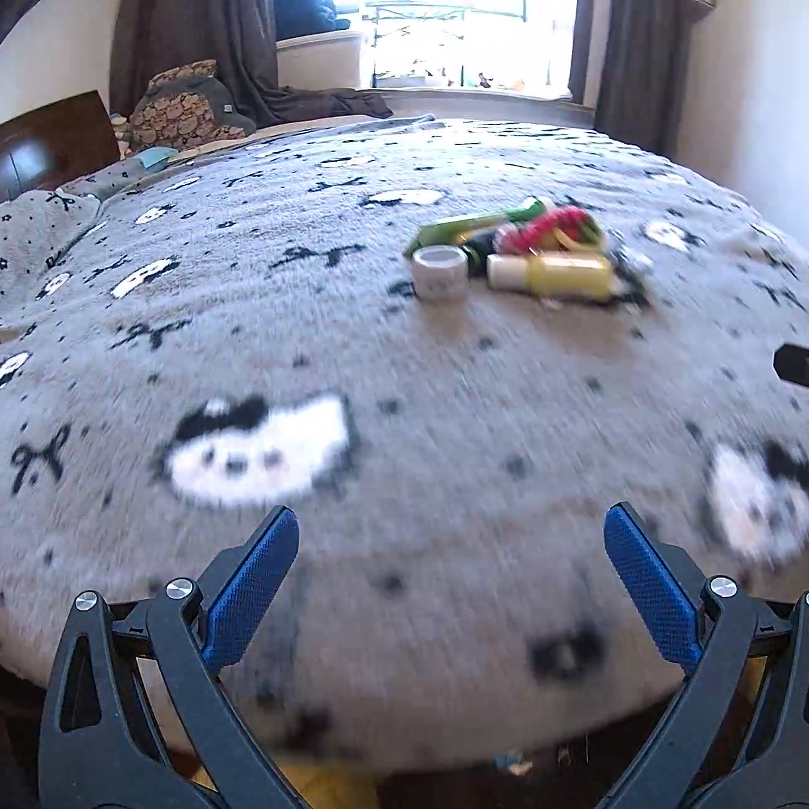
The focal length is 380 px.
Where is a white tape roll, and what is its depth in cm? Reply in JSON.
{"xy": [437, 268], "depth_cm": 21.7}
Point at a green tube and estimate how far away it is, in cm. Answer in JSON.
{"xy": [440, 231], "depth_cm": 26.9}
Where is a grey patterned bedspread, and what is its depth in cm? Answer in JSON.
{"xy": [188, 352], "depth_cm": 19.9}
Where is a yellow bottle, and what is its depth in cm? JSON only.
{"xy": [565, 276], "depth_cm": 22.8}
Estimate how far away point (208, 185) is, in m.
0.506
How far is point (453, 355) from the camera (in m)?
0.200
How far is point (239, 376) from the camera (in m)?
0.184
